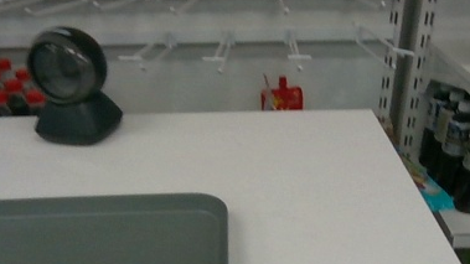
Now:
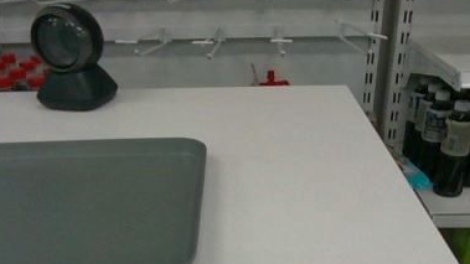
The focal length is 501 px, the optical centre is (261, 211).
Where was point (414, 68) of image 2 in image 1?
[436, 75]
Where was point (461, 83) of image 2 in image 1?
out of view
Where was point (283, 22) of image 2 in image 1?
[296, 25]
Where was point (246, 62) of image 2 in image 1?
[257, 70]
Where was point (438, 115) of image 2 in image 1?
[461, 128]
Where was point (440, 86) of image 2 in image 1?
[464, 95]
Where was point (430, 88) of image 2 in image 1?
[452, 97]
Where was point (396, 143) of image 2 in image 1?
[412, 150]
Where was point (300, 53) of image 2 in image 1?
[314, 57]
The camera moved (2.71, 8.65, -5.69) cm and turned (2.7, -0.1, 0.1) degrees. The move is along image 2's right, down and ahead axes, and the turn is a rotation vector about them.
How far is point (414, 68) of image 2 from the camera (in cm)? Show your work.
In image 1: (436, 75)
Lens distortion: small
Corrected for the turn = (436, 75) rotated by (-2.7, 0.1, -0.1) degrees = (435, 100)
Shift in y = 100 − 68 = 32 px
Pixels from centre = 100 − 211 = -111 px
Depth = (focal length × move down − pixels from centre × move ahead) ÷ shift = (501 × 8.65 − (-111) × (-5.69)) ÷ 32 = (4333.65 − 631.59) ÷ 32 = 3702.06 ÷ 32 = 115.7 cm
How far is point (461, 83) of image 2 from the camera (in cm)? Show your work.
In image 1: out of view, so can't triangulate
Depth ≈ 89.6 cm
